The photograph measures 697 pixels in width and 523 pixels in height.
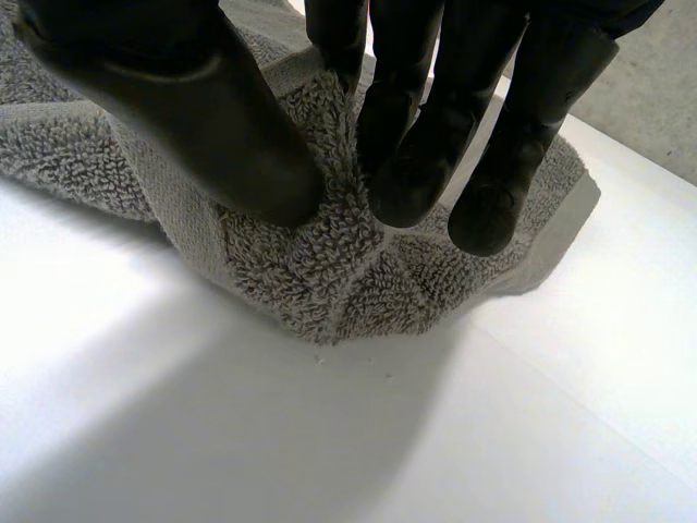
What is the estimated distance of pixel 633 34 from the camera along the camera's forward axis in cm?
53.3

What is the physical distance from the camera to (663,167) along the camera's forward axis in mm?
566

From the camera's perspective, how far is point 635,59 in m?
0.541

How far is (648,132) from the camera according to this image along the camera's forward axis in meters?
0.563

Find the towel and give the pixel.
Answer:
(326,262)

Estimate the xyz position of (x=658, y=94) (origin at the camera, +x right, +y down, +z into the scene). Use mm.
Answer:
(400, -209, 542)

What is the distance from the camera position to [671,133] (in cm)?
55.0

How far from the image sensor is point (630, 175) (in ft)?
1.622

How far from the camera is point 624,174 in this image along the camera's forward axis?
48.8 centimetres

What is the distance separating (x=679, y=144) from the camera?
55.0cm
